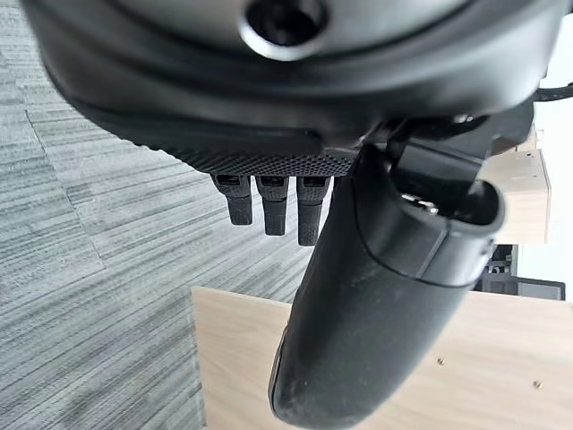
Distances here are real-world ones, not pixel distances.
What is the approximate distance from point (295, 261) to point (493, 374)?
2.794 feet

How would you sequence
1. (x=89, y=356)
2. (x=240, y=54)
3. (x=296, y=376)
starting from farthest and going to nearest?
(x=89, y=356) > (x=296, y=376) > (x=240, y=54)

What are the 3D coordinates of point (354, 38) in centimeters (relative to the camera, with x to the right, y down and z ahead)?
(0.8, -2.8, 4.1)

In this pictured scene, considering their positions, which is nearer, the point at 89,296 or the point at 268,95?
the point at 268,95

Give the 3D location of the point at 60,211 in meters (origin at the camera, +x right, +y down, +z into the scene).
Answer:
(-0.475, -0.026, 0.543)

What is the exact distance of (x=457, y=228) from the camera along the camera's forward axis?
0.050 meters

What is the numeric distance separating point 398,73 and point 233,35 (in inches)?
1.03

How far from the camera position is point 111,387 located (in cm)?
60.7

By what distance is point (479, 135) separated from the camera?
0.053 m

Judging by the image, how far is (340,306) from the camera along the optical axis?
61 mm

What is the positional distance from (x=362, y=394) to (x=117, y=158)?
72.7 cm

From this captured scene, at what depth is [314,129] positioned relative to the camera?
56 millimetres

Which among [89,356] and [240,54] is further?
[89,356]

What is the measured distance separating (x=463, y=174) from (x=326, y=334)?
46 millimetres

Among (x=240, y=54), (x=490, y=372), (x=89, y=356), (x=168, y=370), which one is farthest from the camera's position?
(x=168, y=370)

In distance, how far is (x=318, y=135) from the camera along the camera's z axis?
58 mm

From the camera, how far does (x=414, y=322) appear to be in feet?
0.190

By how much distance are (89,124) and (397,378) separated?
74.1cm

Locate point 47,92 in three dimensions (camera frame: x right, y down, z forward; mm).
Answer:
(-491, -258, 528)

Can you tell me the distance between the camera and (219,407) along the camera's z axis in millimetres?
665

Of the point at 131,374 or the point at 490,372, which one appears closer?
the point at 490,372

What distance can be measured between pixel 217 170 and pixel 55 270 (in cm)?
64.0

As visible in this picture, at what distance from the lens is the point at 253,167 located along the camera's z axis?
0.094 metres
